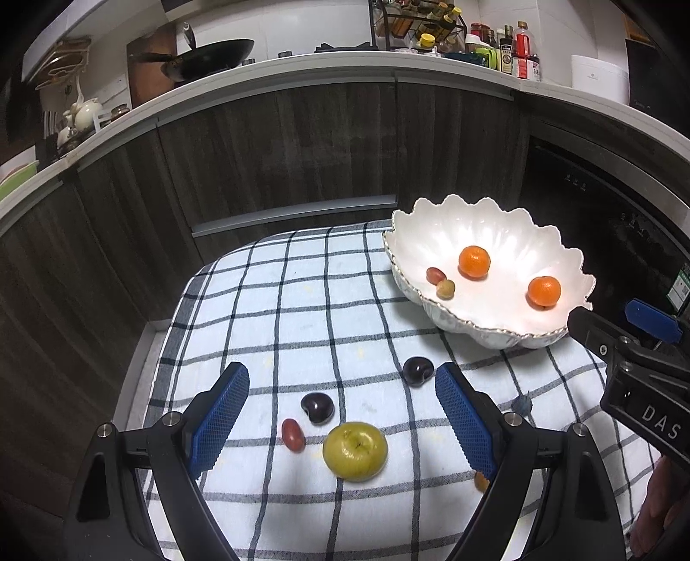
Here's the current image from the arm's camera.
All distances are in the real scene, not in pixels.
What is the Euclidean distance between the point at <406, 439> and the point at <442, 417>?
0.039 metres
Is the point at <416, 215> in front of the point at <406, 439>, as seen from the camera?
no
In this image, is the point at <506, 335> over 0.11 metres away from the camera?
yes
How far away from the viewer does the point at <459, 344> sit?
0.266 metres
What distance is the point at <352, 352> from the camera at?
0.270 metres
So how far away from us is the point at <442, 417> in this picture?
0.208 metres
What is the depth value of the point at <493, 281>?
0.323 metres
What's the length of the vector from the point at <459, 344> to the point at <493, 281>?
0.123 metres
